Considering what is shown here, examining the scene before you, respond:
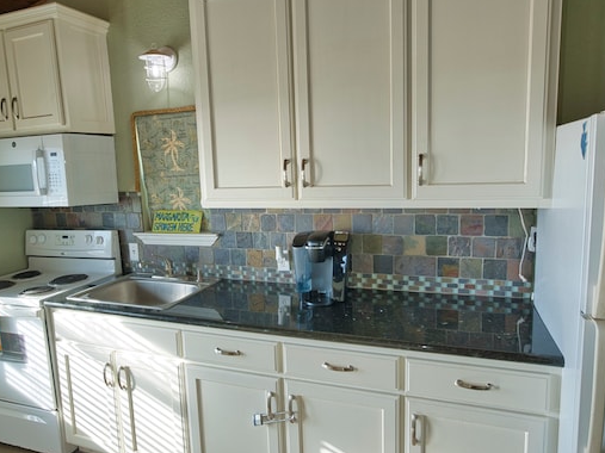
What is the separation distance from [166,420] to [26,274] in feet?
4.54

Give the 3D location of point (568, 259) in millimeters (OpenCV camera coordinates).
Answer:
(802, 99, 1407)

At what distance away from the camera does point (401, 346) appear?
5.32 feet

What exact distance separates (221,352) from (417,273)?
38.3 inches

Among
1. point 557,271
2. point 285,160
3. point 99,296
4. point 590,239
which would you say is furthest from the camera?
point 99,296

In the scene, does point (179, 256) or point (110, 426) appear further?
point (179, 256)

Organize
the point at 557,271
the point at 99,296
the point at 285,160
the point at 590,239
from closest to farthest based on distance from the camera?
the point at 590,239
the point at 557,271
the point at 285,160
the point at 99,296

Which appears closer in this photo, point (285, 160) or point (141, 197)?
point (285, 160)

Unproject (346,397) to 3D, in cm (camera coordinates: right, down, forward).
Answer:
(17, 65, 173)

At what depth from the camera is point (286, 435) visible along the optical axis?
6.07ft

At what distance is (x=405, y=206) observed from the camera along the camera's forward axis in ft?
5.91

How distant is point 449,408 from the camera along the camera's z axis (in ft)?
5.28

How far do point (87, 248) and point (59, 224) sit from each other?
35cm

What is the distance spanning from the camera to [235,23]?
1897 millimetres

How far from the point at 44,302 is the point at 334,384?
4.90 ft

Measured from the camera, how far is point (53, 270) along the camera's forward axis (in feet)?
9.17

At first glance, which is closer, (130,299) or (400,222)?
(400,222)

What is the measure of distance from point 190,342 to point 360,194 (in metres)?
0.97

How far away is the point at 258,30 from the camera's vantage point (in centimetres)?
187

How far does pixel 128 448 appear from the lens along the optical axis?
2180 millimetres

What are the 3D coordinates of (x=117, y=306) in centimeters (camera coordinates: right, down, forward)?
(-87, 38, 206)

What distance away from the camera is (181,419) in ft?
6.61

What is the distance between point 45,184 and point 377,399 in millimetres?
1959
